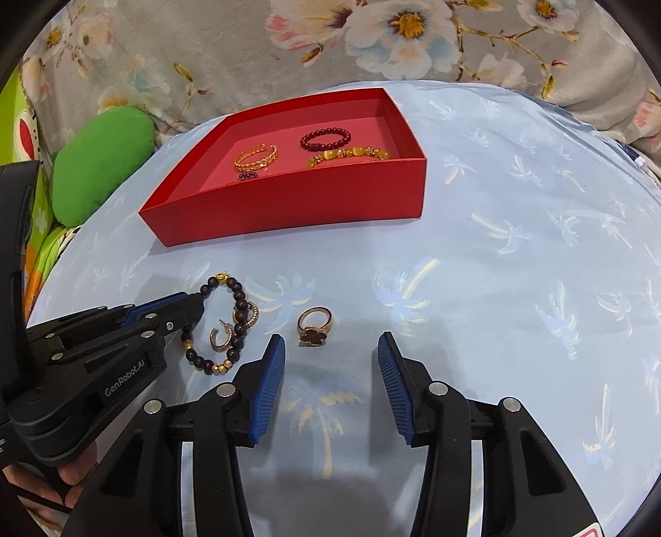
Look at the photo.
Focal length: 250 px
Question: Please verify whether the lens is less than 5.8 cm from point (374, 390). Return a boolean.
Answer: false

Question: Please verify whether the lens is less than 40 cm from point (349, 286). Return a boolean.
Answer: true

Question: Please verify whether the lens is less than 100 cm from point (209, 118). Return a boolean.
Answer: true

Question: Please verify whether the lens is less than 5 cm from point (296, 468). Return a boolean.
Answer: false

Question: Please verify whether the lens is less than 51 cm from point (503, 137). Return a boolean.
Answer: true

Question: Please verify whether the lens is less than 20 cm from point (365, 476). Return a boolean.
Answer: true

